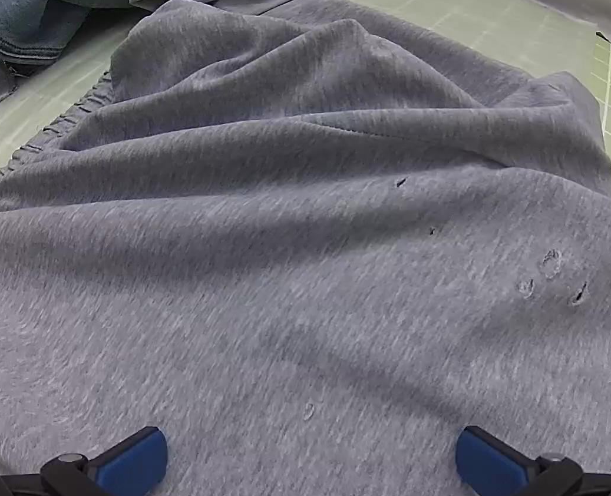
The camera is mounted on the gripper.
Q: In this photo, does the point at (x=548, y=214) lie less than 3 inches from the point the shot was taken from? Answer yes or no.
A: no
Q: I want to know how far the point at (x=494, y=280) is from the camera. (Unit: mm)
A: ~147 millimetres
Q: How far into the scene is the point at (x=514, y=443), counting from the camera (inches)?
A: ~4.9 inches
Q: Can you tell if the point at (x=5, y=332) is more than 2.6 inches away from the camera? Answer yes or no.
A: yes
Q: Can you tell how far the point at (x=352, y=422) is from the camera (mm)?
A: ~134 millimetres
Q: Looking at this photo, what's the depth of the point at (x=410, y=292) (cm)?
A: ~15.1 centimetres
